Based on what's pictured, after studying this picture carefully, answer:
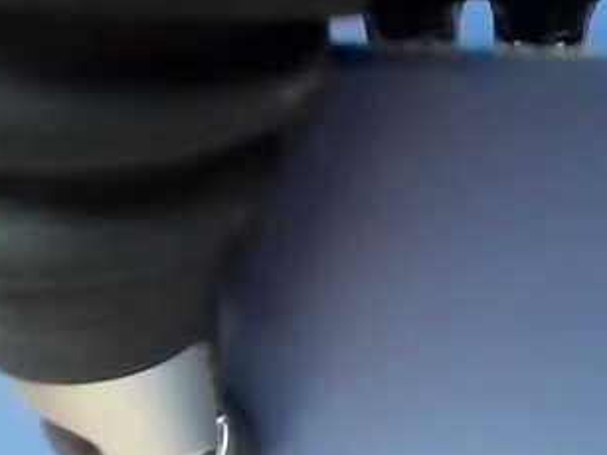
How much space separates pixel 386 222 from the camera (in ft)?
0.259

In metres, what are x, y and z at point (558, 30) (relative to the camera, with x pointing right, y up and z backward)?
(0.034, 0.026, -0.084)

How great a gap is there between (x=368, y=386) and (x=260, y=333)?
19mm

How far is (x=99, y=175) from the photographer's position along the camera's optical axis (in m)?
0.061

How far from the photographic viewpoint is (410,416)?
0.267 feet

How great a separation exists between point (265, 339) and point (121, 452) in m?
0.025

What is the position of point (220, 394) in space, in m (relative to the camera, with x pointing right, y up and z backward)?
(-0.012, -0.025, -0.092)

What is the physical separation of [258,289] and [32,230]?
0.034 m

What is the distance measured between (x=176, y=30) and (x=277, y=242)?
0.123 feet

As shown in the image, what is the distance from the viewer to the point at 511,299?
0.235ft

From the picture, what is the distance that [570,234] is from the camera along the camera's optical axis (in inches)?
2.66

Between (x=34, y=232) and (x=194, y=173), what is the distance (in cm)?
1.6

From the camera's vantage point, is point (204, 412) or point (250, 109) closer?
point (250, 109)

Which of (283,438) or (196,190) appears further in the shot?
(283,438)

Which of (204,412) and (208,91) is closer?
(208,91)

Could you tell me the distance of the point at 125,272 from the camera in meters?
0.070

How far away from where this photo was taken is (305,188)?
8.4 centimetres

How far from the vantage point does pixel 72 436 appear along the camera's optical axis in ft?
0.284

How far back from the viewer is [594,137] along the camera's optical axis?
0.065 metres

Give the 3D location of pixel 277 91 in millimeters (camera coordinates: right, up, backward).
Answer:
(-2, 13, -65)

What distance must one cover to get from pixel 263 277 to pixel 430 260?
0.084 feet
